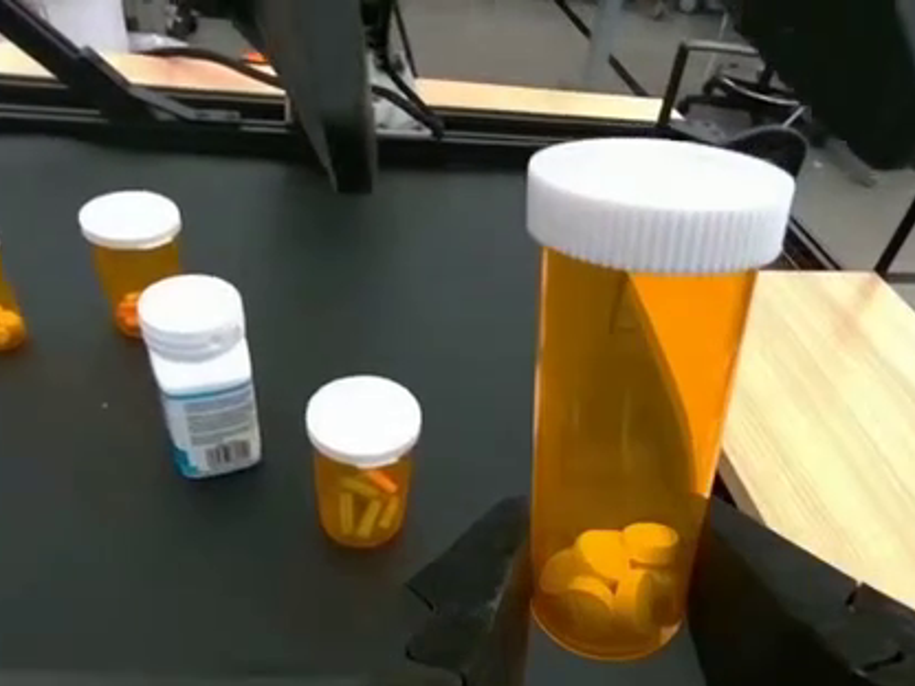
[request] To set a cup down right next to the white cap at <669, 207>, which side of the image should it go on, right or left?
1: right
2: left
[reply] 1
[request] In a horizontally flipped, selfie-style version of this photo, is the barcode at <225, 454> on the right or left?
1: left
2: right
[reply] 2
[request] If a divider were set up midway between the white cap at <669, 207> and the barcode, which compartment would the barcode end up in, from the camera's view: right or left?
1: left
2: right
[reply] 1
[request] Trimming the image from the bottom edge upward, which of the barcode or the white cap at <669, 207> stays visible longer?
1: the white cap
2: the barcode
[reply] 1
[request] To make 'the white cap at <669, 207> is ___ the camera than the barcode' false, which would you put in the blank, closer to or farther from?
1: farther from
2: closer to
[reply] 1
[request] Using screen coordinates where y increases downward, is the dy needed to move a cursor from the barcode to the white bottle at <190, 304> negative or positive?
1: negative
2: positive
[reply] 1
